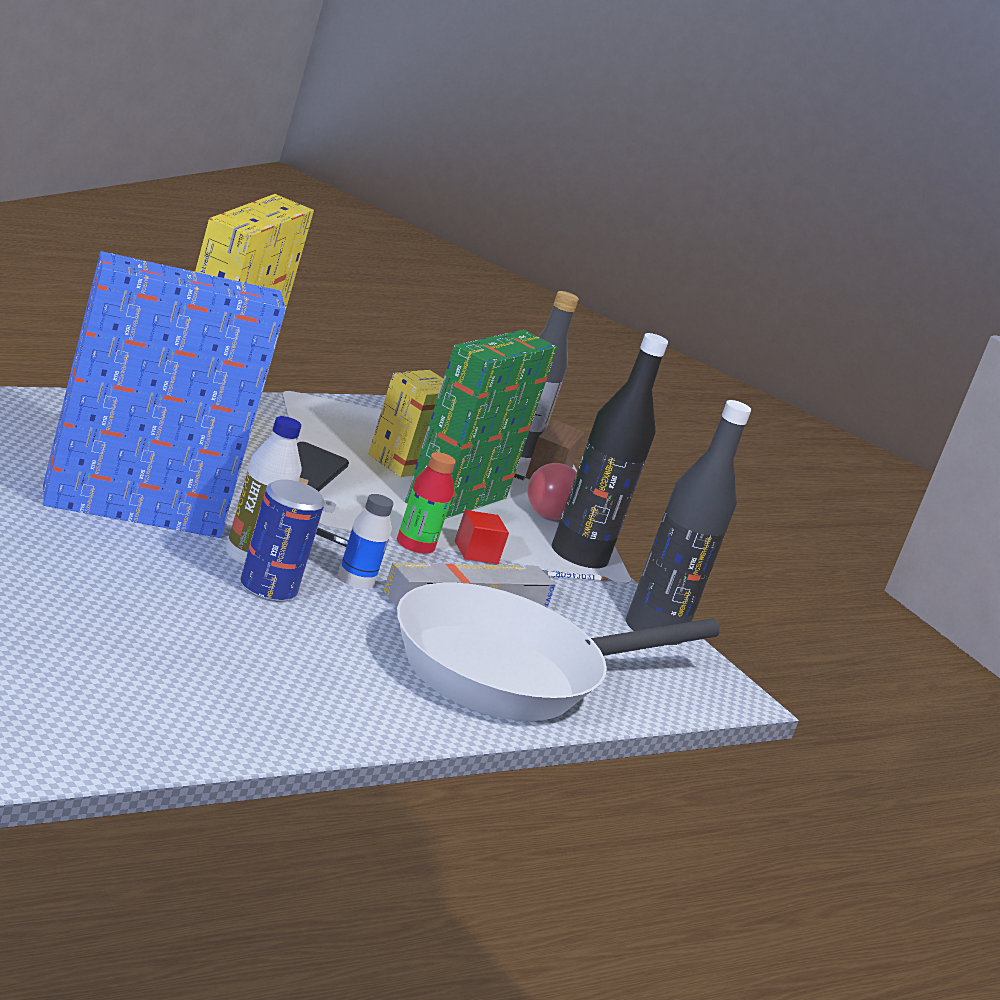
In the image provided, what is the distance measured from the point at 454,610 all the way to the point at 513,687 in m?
0.139

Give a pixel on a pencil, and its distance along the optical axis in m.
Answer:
[575,576], 2.738 m

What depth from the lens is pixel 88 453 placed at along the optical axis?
8.104ft

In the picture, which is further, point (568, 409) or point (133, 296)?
point (568, 409)

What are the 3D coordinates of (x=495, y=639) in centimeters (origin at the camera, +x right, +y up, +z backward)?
(-0.5, -15.8, -252.0)

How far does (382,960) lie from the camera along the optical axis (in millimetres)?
3330

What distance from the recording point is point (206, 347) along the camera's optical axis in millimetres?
2441

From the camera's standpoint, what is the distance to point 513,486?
2949 millimetres

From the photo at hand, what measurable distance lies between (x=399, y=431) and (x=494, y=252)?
386.6 cm

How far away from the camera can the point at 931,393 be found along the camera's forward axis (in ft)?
20.034

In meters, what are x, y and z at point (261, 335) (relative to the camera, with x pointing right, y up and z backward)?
(-0.262, 0.181, -2.447)

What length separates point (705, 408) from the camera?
6.059 meters

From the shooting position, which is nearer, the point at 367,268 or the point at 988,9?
the point at 988,9

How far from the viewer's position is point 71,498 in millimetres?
2490

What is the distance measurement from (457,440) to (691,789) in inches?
60.91

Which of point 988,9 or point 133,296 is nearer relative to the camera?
point 133,296

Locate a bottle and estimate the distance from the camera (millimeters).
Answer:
(428, 505), 2647 millimeters

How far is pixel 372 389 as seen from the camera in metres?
5.434

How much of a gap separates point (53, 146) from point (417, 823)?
2.871 m
